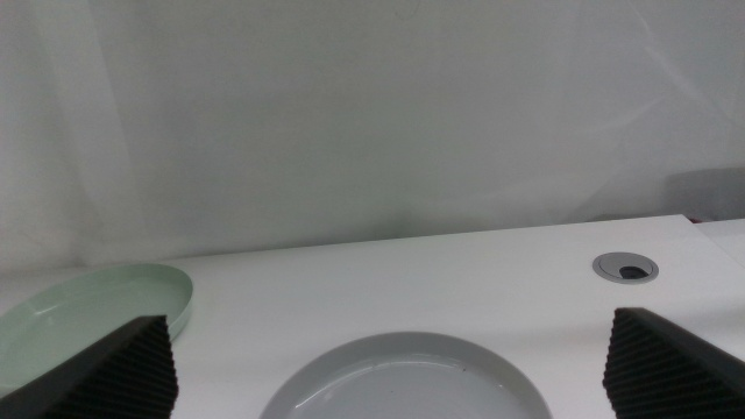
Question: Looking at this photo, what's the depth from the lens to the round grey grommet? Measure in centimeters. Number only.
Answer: 49.8

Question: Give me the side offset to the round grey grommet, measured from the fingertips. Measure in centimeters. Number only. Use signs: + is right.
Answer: +23.1

